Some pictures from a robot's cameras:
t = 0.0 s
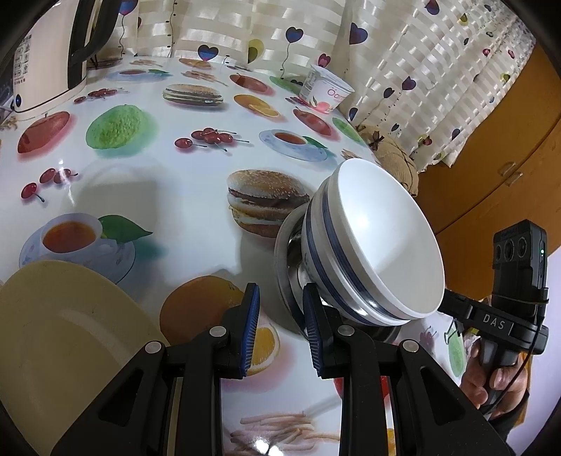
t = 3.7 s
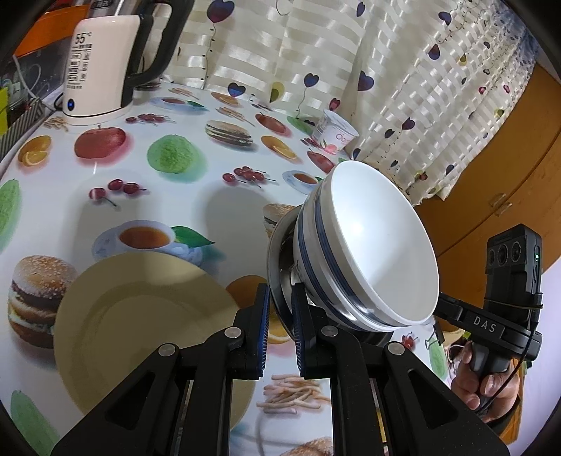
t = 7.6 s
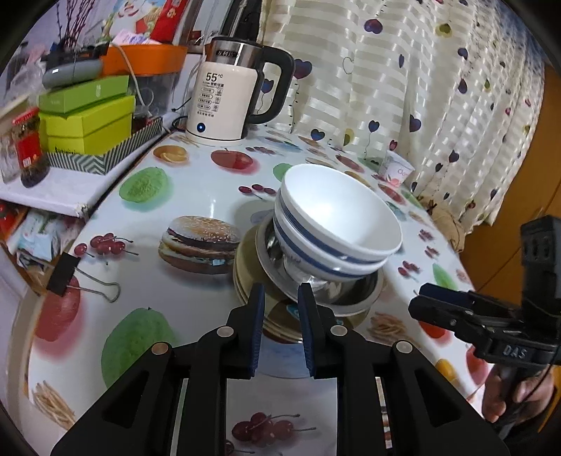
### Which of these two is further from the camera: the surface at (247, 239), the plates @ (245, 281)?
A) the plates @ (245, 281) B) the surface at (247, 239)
B)

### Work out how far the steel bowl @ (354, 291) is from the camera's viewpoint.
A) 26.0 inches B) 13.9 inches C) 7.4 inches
C)

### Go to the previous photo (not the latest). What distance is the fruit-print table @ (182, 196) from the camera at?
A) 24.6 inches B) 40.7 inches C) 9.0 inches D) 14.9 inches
C)

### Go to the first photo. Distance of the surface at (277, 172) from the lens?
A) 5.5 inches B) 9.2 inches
B)

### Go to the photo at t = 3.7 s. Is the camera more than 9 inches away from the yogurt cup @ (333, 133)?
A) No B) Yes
B)

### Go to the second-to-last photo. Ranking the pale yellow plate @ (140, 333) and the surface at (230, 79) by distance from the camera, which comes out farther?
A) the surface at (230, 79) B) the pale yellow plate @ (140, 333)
A)

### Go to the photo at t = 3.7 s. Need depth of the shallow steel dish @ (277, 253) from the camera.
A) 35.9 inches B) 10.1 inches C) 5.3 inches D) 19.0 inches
C)

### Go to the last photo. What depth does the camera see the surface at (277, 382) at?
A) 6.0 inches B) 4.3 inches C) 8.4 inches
A)

